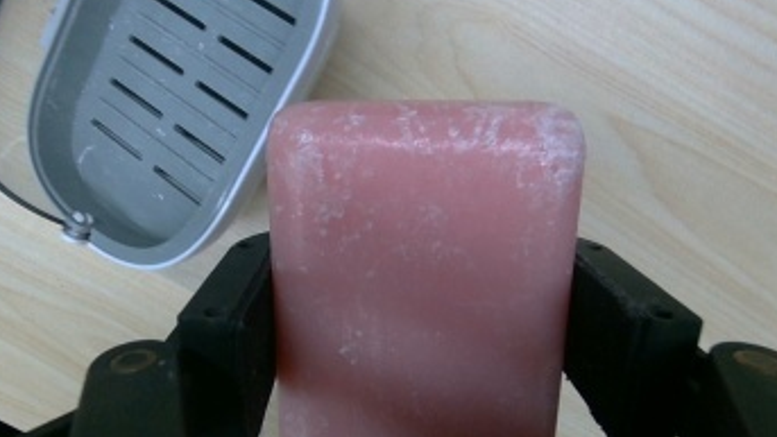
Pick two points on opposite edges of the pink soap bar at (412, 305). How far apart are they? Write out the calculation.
True size ~ 4.7 cm
Endpoints: (277, 305), (565, 305)
Size in the image = 565 - 277 = 288 px
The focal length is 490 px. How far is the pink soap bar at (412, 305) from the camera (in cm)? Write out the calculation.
Depth = focal length * true size / size in the image = 490 * 4.7 / 288 = 8.0 cm
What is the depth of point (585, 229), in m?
0.201
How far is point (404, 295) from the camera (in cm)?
7.8
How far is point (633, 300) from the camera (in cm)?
7.2
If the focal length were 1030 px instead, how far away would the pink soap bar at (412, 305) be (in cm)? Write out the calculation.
Depth = focal length * true size / size in the image = 1030 * 4.7 / 288 = 16.8 cm
